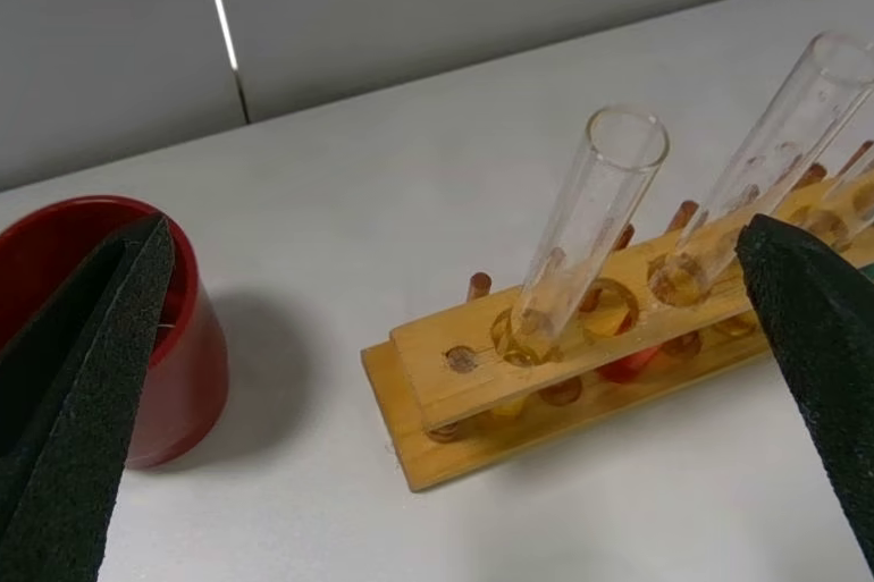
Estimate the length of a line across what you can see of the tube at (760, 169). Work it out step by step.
Actual size ≈ 1.8 cm
Endpoints: (737, 150), (788, 191)
Size in pixels = √((788 - 737)² + (191 - 150)²) = 65 px
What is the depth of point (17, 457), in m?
0.075
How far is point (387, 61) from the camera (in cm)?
41.6
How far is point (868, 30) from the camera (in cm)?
44.4
